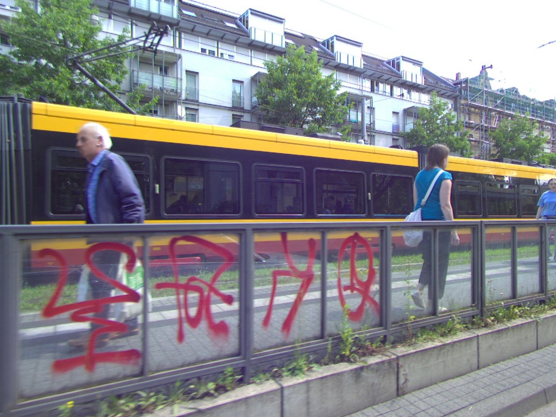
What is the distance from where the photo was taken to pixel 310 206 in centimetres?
944

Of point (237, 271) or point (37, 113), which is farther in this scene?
point (237, 271)

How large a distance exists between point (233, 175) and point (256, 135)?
5.92 ft

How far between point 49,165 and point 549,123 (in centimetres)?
6818

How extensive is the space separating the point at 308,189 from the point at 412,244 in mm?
5747

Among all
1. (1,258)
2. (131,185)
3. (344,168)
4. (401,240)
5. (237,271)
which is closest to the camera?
(131,185)

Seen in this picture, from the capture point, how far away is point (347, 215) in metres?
10.0

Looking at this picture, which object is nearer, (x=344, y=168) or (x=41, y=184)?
(x=41, y=184)

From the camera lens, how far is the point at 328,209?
1080cm

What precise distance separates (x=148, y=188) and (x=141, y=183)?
0.51 ft

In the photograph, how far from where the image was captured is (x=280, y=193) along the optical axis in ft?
36.5

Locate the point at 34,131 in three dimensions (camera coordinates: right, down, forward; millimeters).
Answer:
(-4427, -1343, 6559)

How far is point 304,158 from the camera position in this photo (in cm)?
951

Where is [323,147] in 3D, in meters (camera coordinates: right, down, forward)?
(1.24, -1.57, 9.77)

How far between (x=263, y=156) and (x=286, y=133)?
2.99 feet

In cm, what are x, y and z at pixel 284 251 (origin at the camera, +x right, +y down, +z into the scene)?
(4, 28, 240)

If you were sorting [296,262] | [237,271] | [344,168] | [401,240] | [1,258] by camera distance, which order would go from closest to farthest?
[401,240]
[1,258]
[237,271]
[296,262]
[344,168]

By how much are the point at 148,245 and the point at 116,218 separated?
2.64 feet

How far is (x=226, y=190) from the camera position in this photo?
423 inches

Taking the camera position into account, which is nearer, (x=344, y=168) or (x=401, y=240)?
(x=401, y=240)

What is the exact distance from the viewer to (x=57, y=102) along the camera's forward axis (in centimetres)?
678

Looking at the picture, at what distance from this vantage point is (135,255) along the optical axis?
107 inches

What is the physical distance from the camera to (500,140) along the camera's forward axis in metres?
41.5
